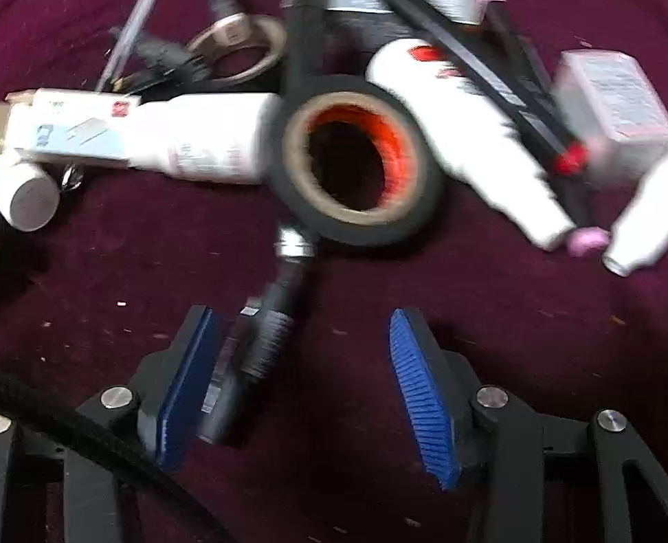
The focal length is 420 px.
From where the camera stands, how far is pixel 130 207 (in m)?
0.17

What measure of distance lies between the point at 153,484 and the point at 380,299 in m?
0.10

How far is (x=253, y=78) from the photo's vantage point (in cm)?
16.8

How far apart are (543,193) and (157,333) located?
0.482 feet

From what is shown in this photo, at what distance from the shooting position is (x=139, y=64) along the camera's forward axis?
21.9 centimetres

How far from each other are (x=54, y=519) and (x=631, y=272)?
0.24 meters

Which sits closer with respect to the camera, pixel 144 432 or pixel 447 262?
pixel 144 432

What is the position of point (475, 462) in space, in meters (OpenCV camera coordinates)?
(0.025, 0.034, 0.066)

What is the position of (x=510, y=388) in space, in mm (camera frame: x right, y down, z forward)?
(57, 39, 126)

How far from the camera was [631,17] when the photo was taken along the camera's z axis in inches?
7.10

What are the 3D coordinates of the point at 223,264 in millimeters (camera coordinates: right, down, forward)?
(-42, -2, 158)

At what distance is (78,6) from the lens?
273 millimetres

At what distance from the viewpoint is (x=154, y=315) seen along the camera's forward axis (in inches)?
6.03

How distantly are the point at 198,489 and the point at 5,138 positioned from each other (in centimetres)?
17.7

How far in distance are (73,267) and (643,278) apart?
0.24 m

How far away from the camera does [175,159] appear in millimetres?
148

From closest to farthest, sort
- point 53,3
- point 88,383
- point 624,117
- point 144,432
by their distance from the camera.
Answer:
point 144,432 < point 624,117 < point 88,383 < point 53,3

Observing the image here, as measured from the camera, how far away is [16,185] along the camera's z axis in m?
0.15

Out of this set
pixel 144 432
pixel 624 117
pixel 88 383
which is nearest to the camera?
pixel 144 432

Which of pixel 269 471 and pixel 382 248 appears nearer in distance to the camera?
pixel 269 471

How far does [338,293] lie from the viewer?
5.77 inches

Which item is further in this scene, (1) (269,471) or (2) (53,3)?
(2) (53,3)

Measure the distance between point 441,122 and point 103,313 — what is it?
152 millimetres
